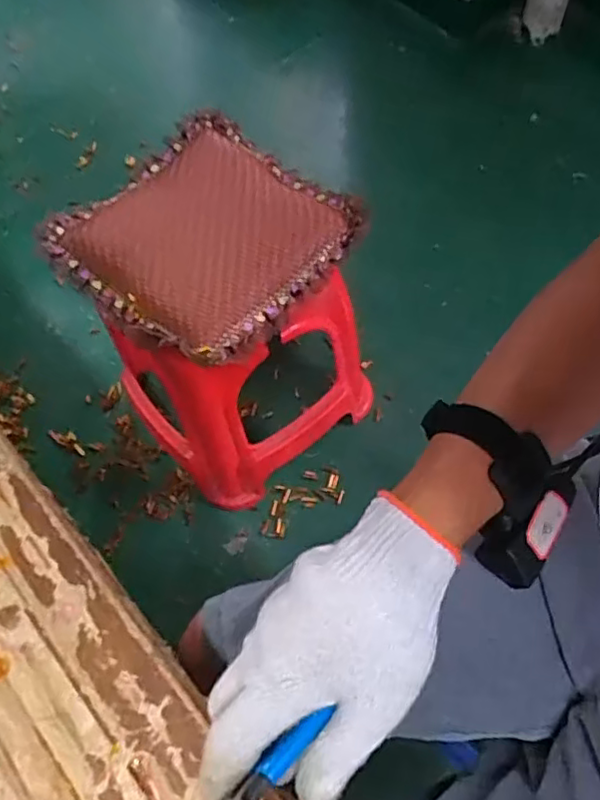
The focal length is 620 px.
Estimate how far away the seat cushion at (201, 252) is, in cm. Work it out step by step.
Edges: (270, 155), (114, 325)
Actual size ≈ 30.4 cm
Size in the image = sqrt((270 - 114)^2 + (325 - 155)^2) = 231 px
Depth = focal length * actual size / size in the image = 620 * 30.4 / 231 = 81.6 cm
